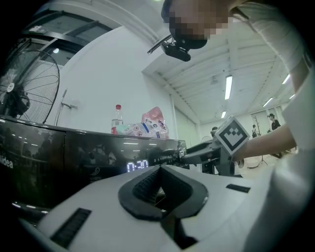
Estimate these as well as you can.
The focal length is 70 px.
i need the depth for the red-capped bottle @ column 117, row 120
[A] 57.4 cm [B] 36.2 cm
[B]
Depth-wise, pixel column 170, row 69 or pixel column 176, row 111: which comes first?
[A] pixel column 176, row 111 [B] pixel column 170, row 69
[B]
How much distance separates the camera from pixel column 180, row 99?
[A] 276.1 cm [B] 416.1 cm [C] 627.0 cm
[A]
Which lies at the greater depth: pixel column 225, row 126 or pixel column 105, row 83?
[A] pixel column 225, row 126 [B] pixel column 105, row 83
[B]
Camera distance of pixel column 161, row 162?
[A] 21.3 cm [B] 7.8 cm [C] 15.2 cm [D] 10.9 cm
[C]
How far off is pixel column 168, row 96 from the red-capped bottle @ column 117, row 120?
[A] 111.8 cm [B] 206.7 cm
[B]
I need to know if pixel column 168, row 96 is closer than 300 cm to the camera.
[A] No [B] Yes
[B]
Measure pixel column 225, row 126 to pixel column 176, row 111, straight line.
[A] 143.7 cm [B] 262.3 cm
[B]
